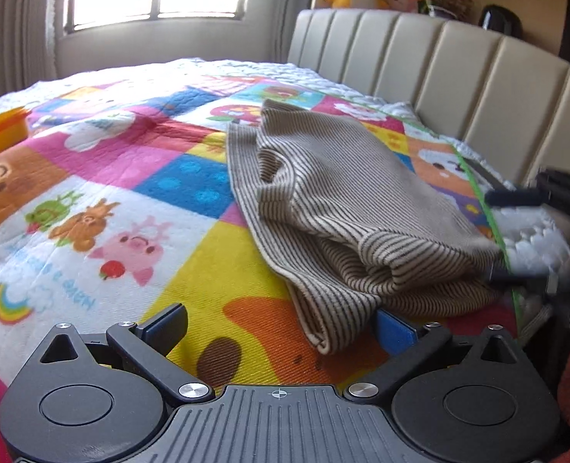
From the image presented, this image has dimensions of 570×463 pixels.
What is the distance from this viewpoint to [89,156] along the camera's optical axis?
0.933 ft

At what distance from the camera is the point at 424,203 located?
228 millimetres

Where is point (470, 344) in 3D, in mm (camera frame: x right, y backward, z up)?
(66, -81, -39)

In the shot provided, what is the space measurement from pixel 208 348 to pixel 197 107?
457 mm

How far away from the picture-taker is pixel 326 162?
0.822ft

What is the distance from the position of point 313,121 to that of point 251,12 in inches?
81.67

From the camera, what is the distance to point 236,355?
142 mm

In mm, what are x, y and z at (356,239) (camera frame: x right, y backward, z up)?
(40, -160, -5)

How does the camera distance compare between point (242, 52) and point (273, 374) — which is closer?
point (273, 374)

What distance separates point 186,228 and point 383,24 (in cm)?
92.1

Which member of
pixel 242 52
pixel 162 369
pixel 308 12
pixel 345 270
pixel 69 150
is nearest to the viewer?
pixel 162 369

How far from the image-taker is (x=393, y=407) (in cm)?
5.2

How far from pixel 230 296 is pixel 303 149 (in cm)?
14.9

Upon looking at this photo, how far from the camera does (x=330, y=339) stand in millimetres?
129

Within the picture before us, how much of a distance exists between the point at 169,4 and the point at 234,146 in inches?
83.89

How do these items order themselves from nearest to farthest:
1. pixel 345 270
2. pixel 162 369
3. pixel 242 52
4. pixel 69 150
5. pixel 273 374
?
pixel 162 369 → pixel 273 374 → pixel 345 270 → pixel 69 150 → pixel 242 52

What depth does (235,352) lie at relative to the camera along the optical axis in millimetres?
143

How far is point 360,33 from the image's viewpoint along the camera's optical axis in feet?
2.682

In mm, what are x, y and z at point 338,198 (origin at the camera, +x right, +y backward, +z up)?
(40, -212, 25)

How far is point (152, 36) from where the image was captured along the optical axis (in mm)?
1554

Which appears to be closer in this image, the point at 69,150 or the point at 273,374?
the point at 273,374

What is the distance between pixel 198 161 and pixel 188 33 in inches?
79.17

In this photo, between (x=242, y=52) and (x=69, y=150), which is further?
(x=242, y=52)
